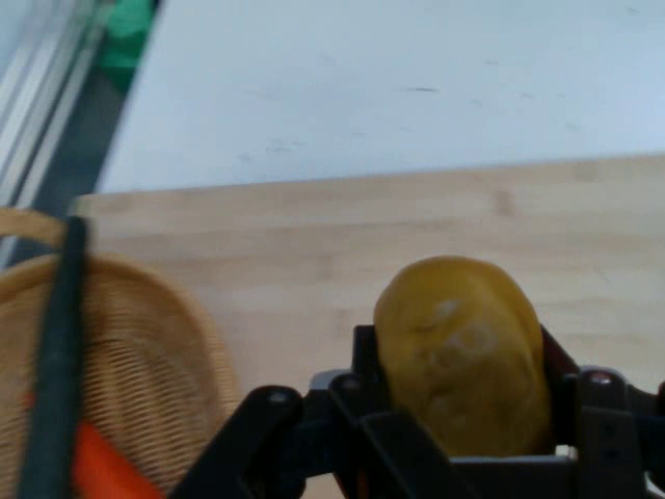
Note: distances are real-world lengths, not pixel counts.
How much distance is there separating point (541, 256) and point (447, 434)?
0.36m

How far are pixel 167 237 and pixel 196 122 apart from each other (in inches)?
5.09

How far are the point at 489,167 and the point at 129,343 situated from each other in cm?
32.3

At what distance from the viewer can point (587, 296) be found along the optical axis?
1.502 ft

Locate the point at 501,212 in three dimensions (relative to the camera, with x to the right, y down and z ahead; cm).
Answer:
(13.3, -2.9, 49.8)

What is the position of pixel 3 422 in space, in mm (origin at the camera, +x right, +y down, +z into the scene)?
(-260, 137, 500)

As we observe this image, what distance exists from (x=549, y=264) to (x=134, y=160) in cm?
39.1

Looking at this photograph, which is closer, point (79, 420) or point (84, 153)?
point (79, 420)

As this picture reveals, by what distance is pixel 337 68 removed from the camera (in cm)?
60.7

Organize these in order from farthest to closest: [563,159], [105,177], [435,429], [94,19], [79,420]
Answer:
[94,19] → [105,177] → [563,159] → [79,420] → [435,429]

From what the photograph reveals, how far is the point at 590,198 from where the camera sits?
0.49m

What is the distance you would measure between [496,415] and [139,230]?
0.47 metres

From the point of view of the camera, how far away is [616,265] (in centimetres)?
46.3

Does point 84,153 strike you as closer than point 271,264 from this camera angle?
No

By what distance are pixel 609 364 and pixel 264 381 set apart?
245mm

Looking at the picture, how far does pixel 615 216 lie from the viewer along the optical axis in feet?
1.57

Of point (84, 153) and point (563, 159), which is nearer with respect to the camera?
point (563, 159)

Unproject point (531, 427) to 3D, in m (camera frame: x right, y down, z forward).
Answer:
(0.045, 0.040, 0.143)

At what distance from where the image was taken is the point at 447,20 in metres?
0.60

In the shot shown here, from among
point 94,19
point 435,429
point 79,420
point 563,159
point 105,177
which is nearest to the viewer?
point 435,429

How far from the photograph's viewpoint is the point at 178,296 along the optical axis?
435mm

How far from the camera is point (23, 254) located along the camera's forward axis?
0.56m

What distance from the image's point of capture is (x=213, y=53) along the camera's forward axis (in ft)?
2.13
